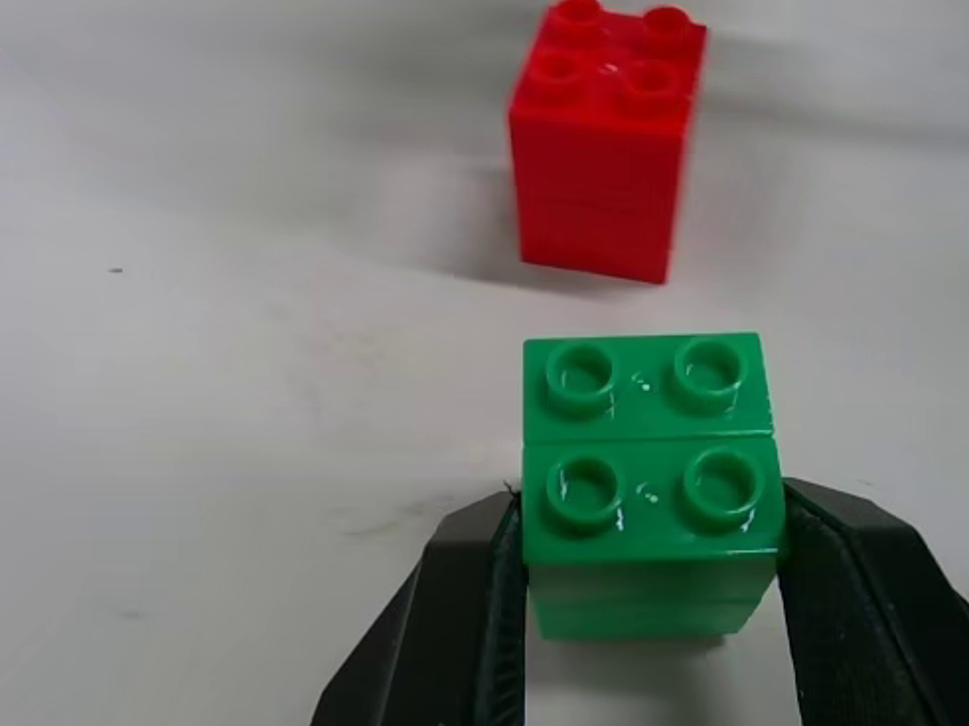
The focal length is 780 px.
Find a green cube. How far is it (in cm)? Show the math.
Pixel: (652, 478)
Edge pixels: (524, 490), (780, 483)
Apparent size = sqrt((780 - 524)**2 + (490 - 483)**2) = 256 px
Real size ~ 3.1 cm
Distance from the camera = focal length * real size / apparent size = 780 * 3.1 / 256 = 9.4 cm
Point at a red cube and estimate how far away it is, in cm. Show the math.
Pixel: (608, 83)
Edge pixels: (509, 119), (683, 148)
Apparent size = sqrt((683 - 509)**2 + (148 - 119)**2) = 176 px
Real size ~ 3.0 cm
Distance from the camera = focal length * real size / apparent size = 780 * 3.0 / 176 = 13.3 cm
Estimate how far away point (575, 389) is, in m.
0.100
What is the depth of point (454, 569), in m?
0.077
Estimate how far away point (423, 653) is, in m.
0.066
